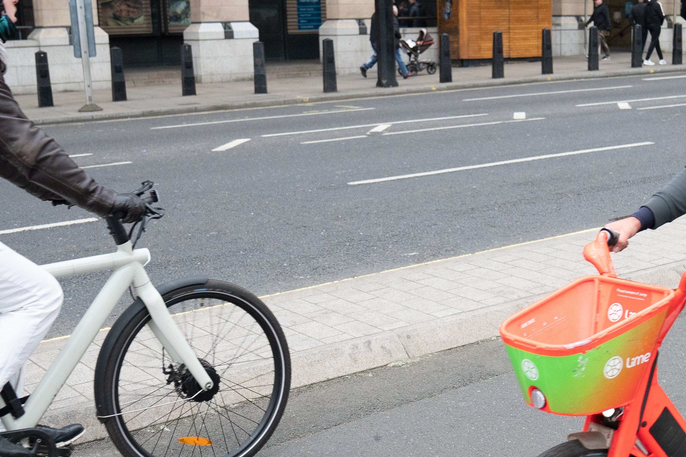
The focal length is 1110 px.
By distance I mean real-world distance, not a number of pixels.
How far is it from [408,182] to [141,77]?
19706 mm

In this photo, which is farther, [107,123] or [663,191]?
[107,123]

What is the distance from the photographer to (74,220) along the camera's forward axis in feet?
33.3

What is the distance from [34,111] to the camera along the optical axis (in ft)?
69.1

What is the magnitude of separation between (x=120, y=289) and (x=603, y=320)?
2.21 metres

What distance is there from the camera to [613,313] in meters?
2.74

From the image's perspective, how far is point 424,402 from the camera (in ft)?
17.2

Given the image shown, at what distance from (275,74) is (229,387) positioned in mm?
25996

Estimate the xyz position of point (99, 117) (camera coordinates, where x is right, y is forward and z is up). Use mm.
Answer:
(-4114, 19757, 1868)

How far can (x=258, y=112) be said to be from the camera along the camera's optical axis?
20.5 metres

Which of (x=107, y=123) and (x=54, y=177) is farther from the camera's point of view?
(x=107, y=123)

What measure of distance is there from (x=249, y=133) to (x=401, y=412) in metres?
11.7

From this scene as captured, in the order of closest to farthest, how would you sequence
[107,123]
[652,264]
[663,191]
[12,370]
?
[663,191], [12,370], [652,264], [107,123]

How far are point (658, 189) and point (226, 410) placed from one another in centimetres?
746

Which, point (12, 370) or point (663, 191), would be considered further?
point (12, 370)

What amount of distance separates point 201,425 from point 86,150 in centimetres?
1080

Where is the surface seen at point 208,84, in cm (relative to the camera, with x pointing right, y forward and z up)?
(-317, 2755, 342)

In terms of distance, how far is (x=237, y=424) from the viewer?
4815 mm

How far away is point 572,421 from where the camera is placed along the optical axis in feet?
16.5

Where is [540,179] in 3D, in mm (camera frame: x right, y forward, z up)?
(2042, 11399, 509)

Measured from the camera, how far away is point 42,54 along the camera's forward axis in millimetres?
21221

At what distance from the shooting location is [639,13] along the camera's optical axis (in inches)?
1234

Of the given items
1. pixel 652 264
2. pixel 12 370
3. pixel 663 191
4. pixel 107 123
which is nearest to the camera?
pixel 663 191
